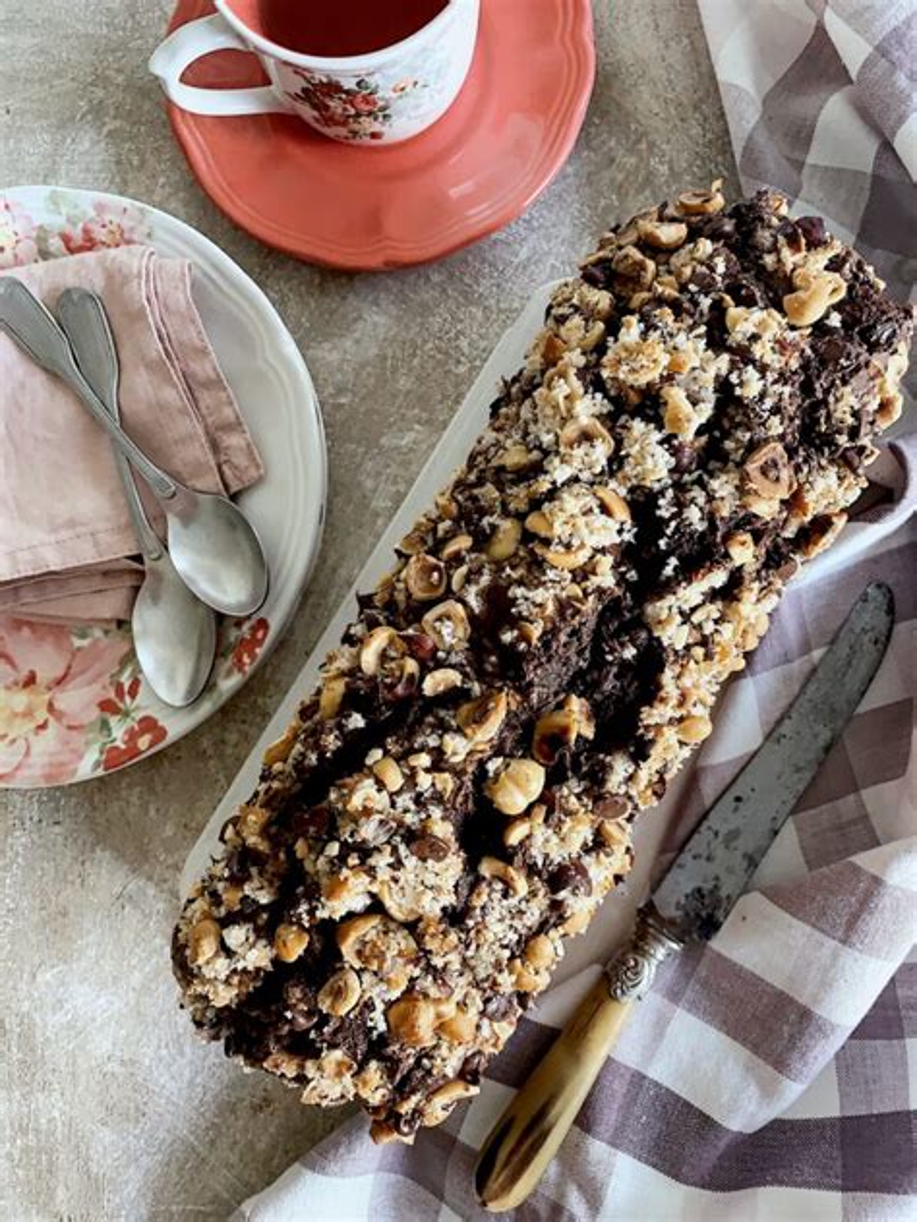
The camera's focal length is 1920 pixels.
**Tell me the width of the spoon bowl near 173,635 in the real world. Give it in centimeters.**
2.6

**What's the grasp width for the knife in centimeters?**
2.2

**How long do you think the knife is in centimeters?**
23.0

**What is the real-world size of the spoon bowl near 173,635 at its longest in centimeters?**
4.9

**In actual size, not how it looks in the picture, is the wooden knife handle near 569,1072 or the silver spoon near 161,586 bigger?**
silver spoon

